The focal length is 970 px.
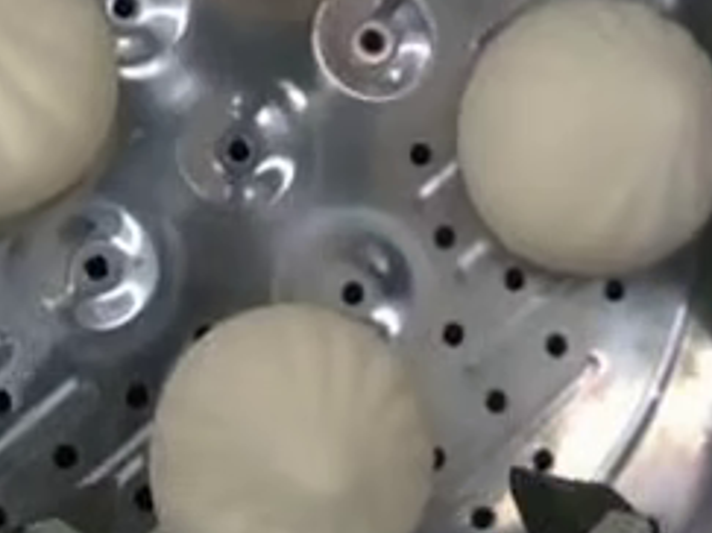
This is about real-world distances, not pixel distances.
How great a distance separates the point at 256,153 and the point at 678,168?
0.365ft

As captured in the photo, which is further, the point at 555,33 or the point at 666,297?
the point at 666,297

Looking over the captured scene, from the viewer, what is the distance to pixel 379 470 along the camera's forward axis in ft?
0.719

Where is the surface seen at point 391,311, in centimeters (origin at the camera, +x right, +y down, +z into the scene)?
(0.9, 1.3, 27.7)

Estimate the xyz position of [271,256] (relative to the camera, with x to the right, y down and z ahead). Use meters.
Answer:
(-0.024, -0.003, 0.271)

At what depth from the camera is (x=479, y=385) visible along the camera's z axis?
0.915 feet

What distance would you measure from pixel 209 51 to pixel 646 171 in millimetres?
122

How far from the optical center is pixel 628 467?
28.0cm

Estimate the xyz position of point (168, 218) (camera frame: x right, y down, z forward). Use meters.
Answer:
(-0.053, -0.013, 0.267)

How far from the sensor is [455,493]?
0.909 feet

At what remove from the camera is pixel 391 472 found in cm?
22.1

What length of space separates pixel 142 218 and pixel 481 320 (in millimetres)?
101

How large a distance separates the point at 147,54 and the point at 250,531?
134 millimetres

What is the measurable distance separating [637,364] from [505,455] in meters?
0.046

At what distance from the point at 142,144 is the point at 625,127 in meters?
0.128

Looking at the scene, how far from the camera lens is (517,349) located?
281 millimetres

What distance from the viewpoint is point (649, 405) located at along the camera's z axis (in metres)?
0.284

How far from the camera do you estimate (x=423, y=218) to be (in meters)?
0.279

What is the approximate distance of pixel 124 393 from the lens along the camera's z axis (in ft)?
0.858
